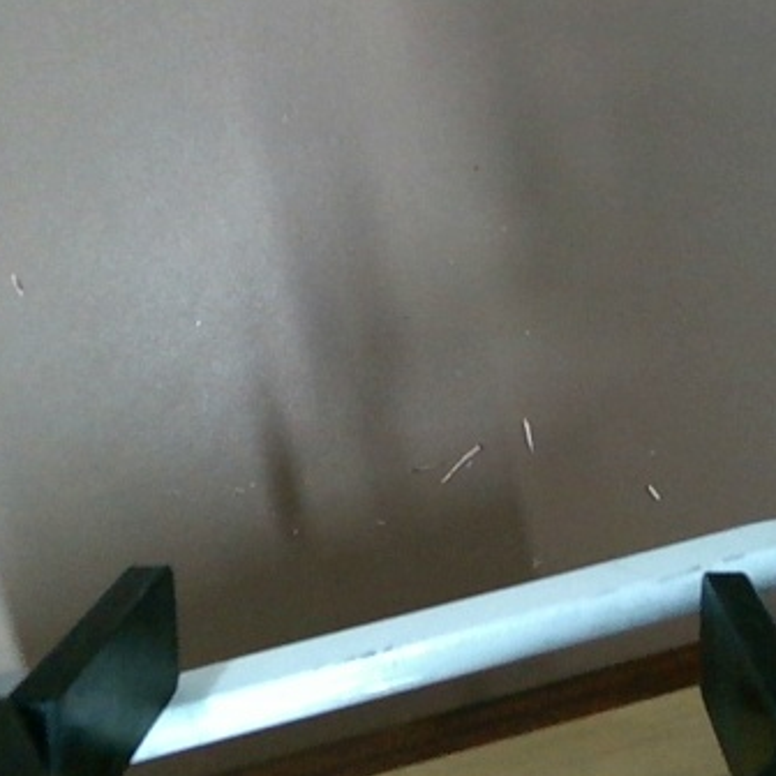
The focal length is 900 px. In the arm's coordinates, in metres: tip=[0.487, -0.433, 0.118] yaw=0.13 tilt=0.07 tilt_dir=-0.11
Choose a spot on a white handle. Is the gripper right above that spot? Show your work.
White handle: at (287, 684)
Spot straight below the gripper: (436, 595)
Offset right in the picture ≈ -0.025 m
Offset up in the picture ≈ -0.007 m
Picture right, in the arm's axes = (cos(yaw), sin(yaw)) = (cos(0.13), sin(0.13)) = (0.992, 0.130)
Picture up, in the arm's axes = (-sin(yaw), cos(yaw)) = (-0.130, 0.992)
Move = offset right · picture right + offset up · picture up = -0.025 · (0.992, 0.130) + (-0.007) · (-0.130, 0.992) = (-0.024, -0.010) m
Goal = tip + move = (0.487, -0.433) + (-0.024, -0.010) = (0.463, -0.443) m
Length of the move = √((-0.024)² + (-0.010)²) = 0.026 m
Lined up (within 0.02 m)? 0.026 ≥ 0.02, so no
